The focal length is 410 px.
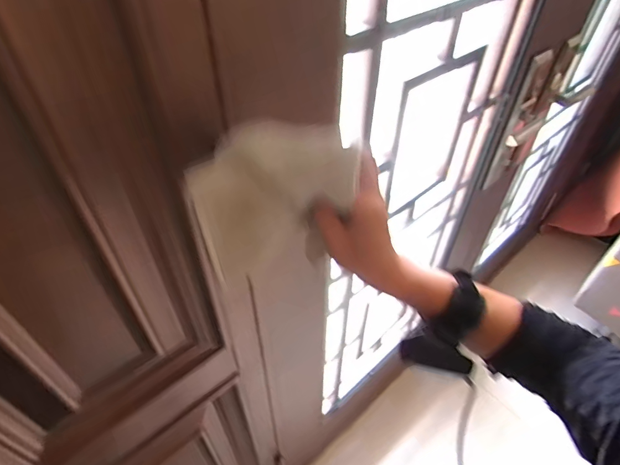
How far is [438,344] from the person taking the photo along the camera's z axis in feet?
1.186

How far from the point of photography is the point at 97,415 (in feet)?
1.805

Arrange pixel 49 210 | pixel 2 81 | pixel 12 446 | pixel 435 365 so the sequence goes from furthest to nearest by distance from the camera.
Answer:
pixel 12 446 > pixel 435 365 > pixel 49 210 > pixel 2 81

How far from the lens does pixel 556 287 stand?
2106 millimetres

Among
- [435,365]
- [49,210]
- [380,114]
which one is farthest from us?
[380,114]

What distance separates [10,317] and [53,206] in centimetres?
10.0

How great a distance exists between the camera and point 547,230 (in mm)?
1947

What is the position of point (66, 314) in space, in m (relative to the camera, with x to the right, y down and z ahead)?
(-0.204, 0.069, 0.362)

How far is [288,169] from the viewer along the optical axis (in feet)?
0.953

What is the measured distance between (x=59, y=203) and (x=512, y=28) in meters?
0.685

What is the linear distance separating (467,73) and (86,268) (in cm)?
61.2

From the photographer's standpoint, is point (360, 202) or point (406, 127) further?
point (406, 127)

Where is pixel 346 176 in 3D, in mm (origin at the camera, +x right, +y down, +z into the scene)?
(27, -40, 294)

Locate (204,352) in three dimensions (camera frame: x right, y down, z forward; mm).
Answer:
(-135, 155, 542)

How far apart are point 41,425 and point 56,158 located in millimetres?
302

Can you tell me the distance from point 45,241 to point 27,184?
0.050m

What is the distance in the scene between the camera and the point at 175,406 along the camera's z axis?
61.7 centimetres

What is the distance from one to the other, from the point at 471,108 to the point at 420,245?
1.286 feet

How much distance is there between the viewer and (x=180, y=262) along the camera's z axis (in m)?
0.424

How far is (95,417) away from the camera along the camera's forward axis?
548mm

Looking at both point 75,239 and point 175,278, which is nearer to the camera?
point 75,239

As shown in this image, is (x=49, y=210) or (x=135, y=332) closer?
(x=49, y=210)

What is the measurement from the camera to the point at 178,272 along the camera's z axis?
1.419 feet
